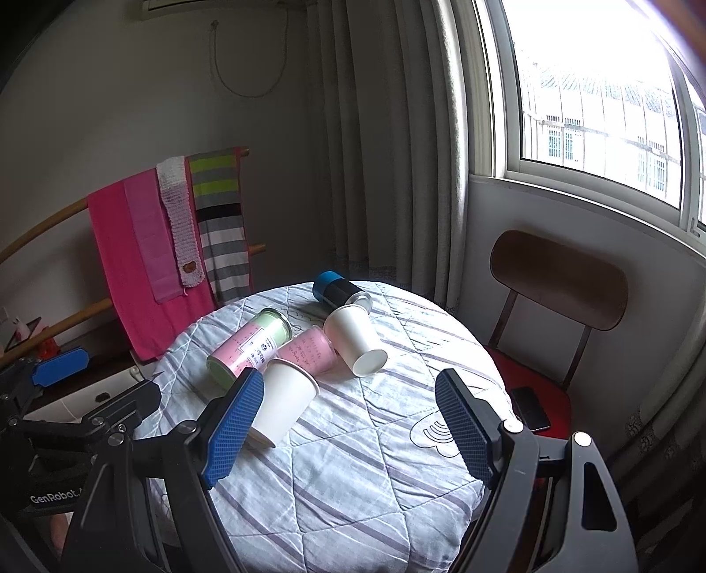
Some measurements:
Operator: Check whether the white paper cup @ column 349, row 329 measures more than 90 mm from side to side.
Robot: no
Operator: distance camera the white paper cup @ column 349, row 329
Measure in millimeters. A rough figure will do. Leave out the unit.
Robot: 366
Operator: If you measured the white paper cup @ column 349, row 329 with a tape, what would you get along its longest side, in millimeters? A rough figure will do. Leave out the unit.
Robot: 103
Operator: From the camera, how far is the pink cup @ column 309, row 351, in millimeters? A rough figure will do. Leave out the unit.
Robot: 347
